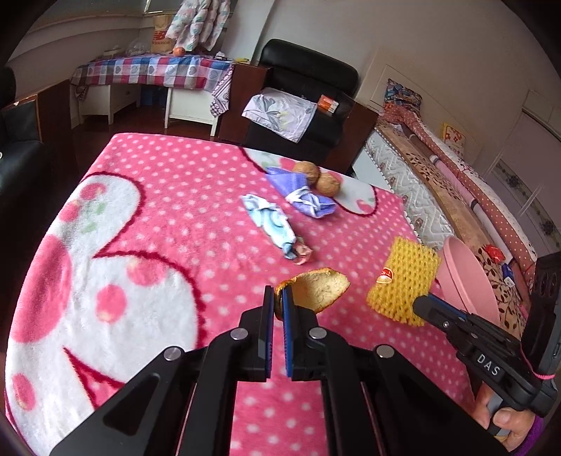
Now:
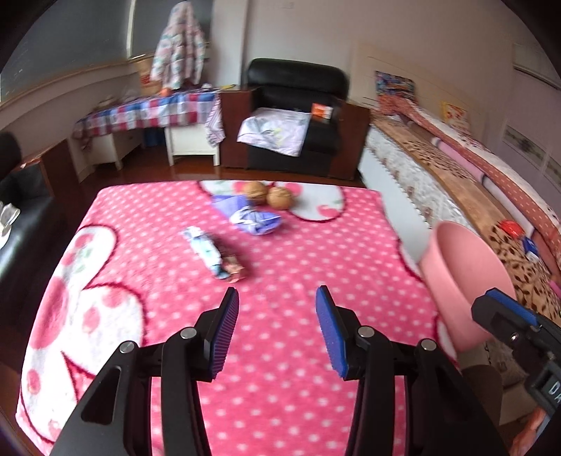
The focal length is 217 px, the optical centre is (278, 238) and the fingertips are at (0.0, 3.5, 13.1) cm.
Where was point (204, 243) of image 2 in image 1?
[275, 217]
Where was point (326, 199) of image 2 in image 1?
[363, 195]
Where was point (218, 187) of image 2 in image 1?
[264, 159]
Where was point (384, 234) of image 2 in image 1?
[409, 237]
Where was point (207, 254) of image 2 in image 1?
[276, 229]
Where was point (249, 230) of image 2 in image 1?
[309, 211]
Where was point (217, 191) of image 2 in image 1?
[263, 162]
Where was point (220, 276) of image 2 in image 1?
[287, 256]
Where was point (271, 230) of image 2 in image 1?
[326, 215]
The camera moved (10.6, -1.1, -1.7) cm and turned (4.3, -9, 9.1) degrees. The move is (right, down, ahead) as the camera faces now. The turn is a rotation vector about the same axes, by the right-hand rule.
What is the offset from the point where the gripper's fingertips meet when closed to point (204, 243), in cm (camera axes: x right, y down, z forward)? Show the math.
In image 1: (275, 217)
Lens distortion: small
Corrected for the turn = (275, 217) rotated by (-4.3, 9, -9.1) degrees = (307, 231)
Disparity in x = 307 - 204 = 103 px
Pixels from centre = 307 - 278 = 29 px
Depth = (focal length * move right - pixels from centre * move ahead) / disparity = (217 * 10.6 - 29 * (-1.7)) / 103 = (2300.2 - (-49.3)) / 103 = 2349.5 / 103 = 22.8 cm
Right of the camera ≈ -8.2 cm
Down from the camera ≈ 0.6 cm
From the fingertips = (right, down, depth) - fingertips = (-8.2, 0.6, 22.8) - (0.0, 3.5, 13.1) = (-8.2, -2.9, 9.7) cm
Between the fingers? no
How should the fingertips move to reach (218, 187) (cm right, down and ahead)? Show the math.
In image 1: (264, 159)
Lens distortion: small
Corrected for the turn = (264, 159) rotated by (-4.3, 9, -9.1) degrees = (287, 178)
Disparity in x = 287 - 218 = 69 px
Pixels from centre = 287 - 278 = 9 px
Depth = (focal length * move right - pixels from centre * move ahead) / disparity = (217 * 10.6 - 9 * (-1.7)) / 69 = (2300.2 - (-15.3)) / 69 = 2315.5 / 69 = 33.6 cm
Right of the camera ≈ -9.9 cm
Down from the camera ≈ -8.2 cm
From the fingertips = (right, down, depth) - fingertips = (-9.9, -8.2, 33.6) - (0.0, 3.5, 13.1) = (-9.9, -11.7, 20.5) cm
Between the fingers? no
